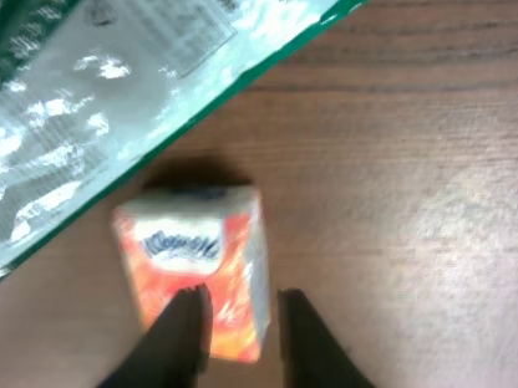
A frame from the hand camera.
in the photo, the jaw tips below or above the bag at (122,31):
below
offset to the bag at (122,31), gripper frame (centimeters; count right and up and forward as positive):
(-3.5, 5.6, 5.7)
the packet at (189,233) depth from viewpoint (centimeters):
14.4
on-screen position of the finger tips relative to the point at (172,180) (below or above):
below
